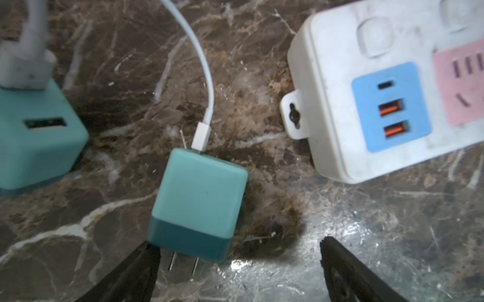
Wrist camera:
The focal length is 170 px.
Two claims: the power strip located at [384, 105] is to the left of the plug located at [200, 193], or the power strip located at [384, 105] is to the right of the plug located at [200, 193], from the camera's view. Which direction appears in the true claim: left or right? right
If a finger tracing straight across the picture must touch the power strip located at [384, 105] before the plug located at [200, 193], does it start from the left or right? right
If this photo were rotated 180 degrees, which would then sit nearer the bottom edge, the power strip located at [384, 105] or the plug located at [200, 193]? the power strip
